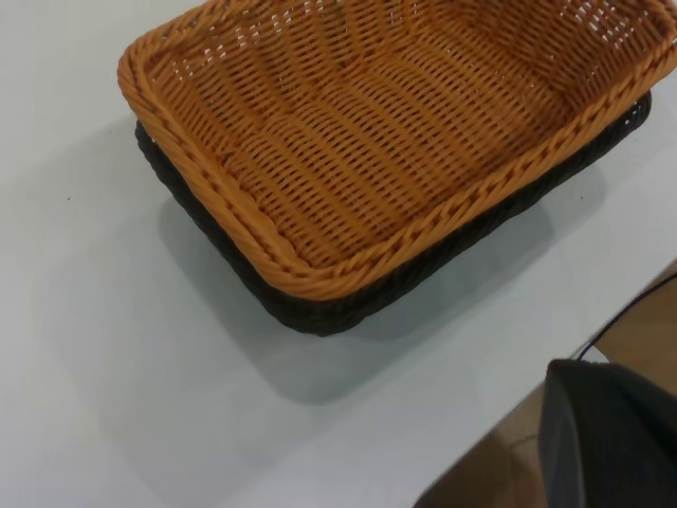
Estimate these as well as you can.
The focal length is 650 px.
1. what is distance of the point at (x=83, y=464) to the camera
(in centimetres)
Around 34.3 centimetres.
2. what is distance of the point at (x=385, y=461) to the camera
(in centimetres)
Around 35.0 centimetres.
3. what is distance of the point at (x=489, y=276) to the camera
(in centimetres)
Around 40.4 centimetres.
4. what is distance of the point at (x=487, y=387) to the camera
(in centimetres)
Around 37.3 centimetres.
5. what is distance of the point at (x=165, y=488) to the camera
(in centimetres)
Around 33.7 centimetres.
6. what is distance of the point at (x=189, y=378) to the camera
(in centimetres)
Around 36.5 centimetres.
